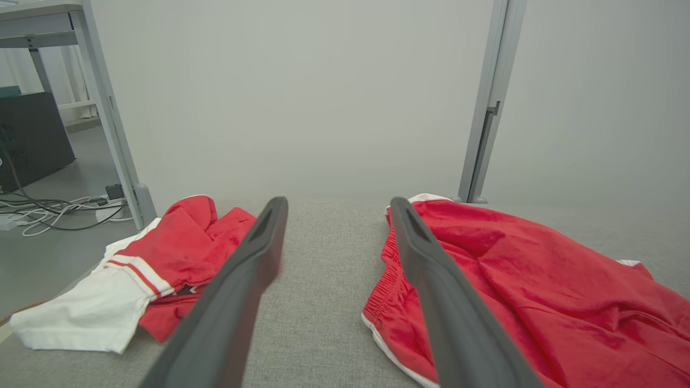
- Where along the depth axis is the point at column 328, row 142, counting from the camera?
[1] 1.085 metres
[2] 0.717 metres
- 2
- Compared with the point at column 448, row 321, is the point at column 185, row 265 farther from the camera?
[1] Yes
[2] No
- 1
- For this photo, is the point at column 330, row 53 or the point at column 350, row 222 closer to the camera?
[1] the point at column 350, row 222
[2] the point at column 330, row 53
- 1
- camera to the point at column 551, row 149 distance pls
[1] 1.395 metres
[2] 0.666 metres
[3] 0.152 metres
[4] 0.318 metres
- 2
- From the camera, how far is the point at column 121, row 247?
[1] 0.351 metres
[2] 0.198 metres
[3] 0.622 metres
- 1
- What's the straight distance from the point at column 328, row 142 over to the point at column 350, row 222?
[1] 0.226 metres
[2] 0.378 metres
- 2
